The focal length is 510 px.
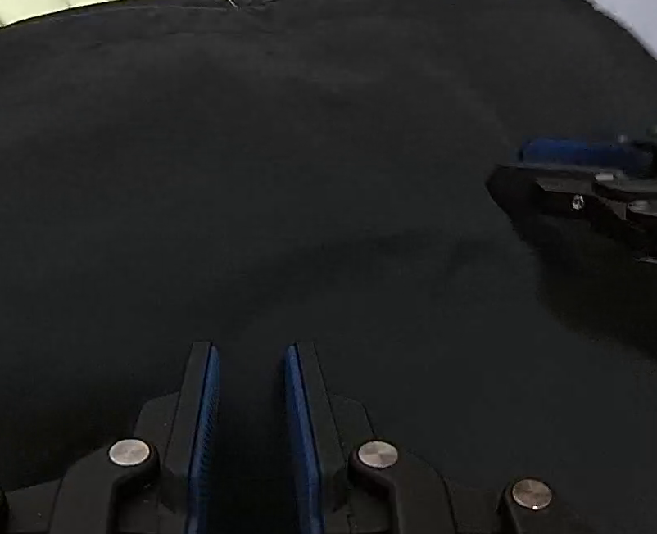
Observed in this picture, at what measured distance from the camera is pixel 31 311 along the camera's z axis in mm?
110

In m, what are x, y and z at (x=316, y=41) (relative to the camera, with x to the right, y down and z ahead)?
(-0.003, -0.088, 0.184)

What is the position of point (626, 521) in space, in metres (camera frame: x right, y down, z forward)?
(0.104, 0.086, 0.133)

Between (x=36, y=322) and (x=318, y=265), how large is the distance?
77 mm

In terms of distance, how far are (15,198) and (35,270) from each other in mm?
23

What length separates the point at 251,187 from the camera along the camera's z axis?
5.58 inches

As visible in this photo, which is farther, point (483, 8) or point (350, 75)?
point (483, 8)

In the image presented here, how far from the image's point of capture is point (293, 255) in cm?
13.8

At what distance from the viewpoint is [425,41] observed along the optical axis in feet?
0.67

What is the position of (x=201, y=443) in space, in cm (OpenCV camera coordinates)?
(-2.0, 2.9, 7.7)

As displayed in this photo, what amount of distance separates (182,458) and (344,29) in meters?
0.18

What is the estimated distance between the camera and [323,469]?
2.90 inches

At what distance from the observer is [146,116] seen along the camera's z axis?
0.463 feet

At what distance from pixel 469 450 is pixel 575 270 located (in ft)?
0.27

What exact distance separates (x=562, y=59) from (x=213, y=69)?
7.60 inches

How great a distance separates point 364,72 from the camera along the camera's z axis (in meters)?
0.18

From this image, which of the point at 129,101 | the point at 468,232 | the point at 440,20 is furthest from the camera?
the point at 440,20

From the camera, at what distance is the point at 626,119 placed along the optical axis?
0.24 metres

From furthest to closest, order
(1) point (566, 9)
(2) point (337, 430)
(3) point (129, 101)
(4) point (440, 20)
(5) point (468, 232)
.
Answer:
1. (1) point (566, 9)
2. (4) point (440, 20)
3. (5) point (468, 232)
4. (3) point (129, 101)
5. (2) point (337, 430)

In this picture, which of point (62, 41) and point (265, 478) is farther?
point (62, 41)

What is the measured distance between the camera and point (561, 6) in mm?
271

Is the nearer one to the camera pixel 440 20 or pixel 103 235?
pixel 103 235

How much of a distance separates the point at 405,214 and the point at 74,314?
0.10m
